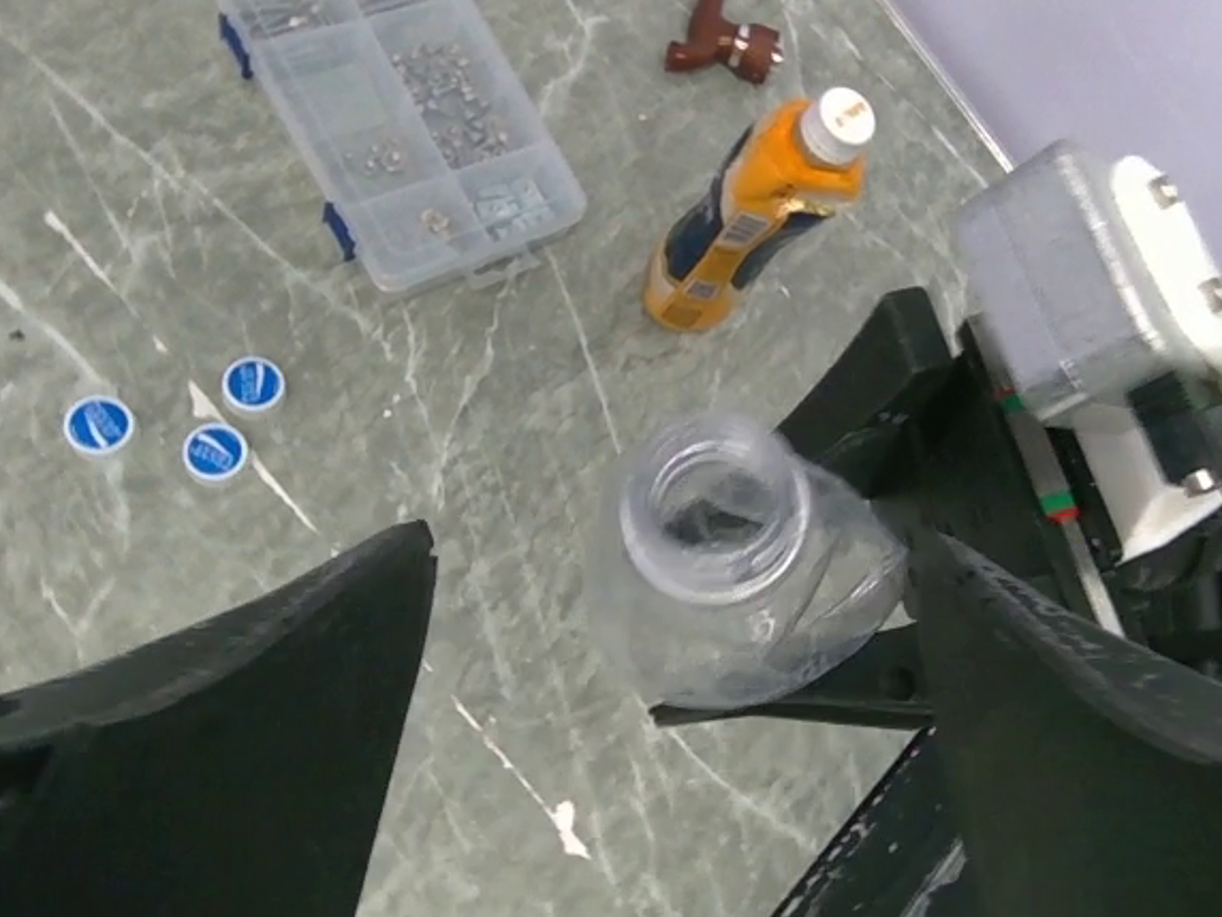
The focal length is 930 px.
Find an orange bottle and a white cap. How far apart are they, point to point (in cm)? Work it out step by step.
Orange bottle: pixel (793, 167), depth: about 43.6 cm
White cap: pixel (838, 116), depth: about 41.7 cm
Difference in the image plane: about 2.6 cm
Depth difference = 43.6 - 41.7 = 1.9 cm
Total distance = sqrt(difference in the image plane^2 + depth difference^2) = sqrt(2.6^2 + 1.9^2) = 3.2 cm
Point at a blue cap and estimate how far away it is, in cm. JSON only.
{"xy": [95, 424], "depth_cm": 44.4}
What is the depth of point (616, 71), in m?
0.638
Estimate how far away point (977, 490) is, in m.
0.204
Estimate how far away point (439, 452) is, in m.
0.522
